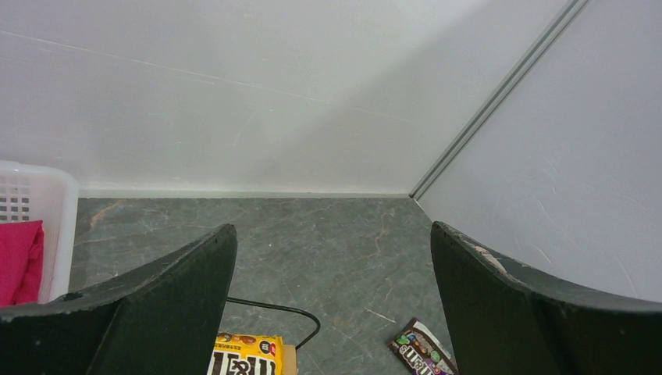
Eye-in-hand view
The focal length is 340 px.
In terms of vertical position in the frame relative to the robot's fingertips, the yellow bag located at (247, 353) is further down.
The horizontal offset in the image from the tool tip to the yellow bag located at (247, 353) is 76 mm to the left.
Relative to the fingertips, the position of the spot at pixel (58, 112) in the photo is higher.
